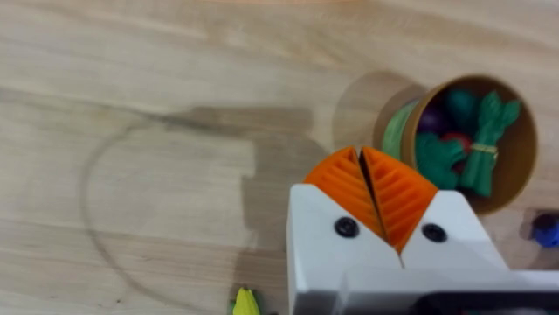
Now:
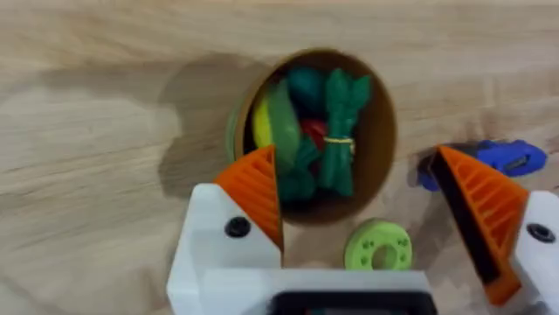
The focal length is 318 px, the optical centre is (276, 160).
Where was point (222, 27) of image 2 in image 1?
[399, 57]
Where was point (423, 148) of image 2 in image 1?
[542, 206]
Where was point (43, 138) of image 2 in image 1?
[265, 98]
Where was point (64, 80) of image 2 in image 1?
[290, 65]
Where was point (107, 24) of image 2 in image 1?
[327, 38]
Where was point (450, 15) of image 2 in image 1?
out of view
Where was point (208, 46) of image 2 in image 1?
[385, 68]
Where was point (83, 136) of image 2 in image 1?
[288, 104]
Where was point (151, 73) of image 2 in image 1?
[342, 76]
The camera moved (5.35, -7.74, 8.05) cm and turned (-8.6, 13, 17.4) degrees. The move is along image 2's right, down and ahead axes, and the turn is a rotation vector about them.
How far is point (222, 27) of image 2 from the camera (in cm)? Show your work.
Same point in image 1: (399, 57)
Lens distortion: small
Without the rotation = (399, 57) rotated by (8.6, -13, -17.4) degrees = (284, -14)
Parallax in x = 284 - 222 = 62 px
Pixels from centre = 284 - 276 = 8 px
Depth = (focal length * move right - pixels from centre * move ahead) / parallax = (318 * 5.35 - 8 * 8.05) / 62 = (1701.3 - 64.4) / 62 = 1636.9 / 62 = 26.4 cm
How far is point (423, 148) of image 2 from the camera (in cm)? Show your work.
Same point in image 1: (542, 206)
Lens distortion: small
Without the rotation = (542, 206) rotated by (8.6, -13, -17.4) degrees = (434, 95)
Parallax in y = 95 - 148 = -53 px
Pixels from centre = 95 - 160 = -65 px
Depth = (focal length * move down - pixels from centre * move ahead) / parallax = (318 * (-7.74) - (-65) * 8.05) / (-53) = (-2461.32 - (-523.25)) / (-53) = -1938.07 / (-53) = 36.6 cm
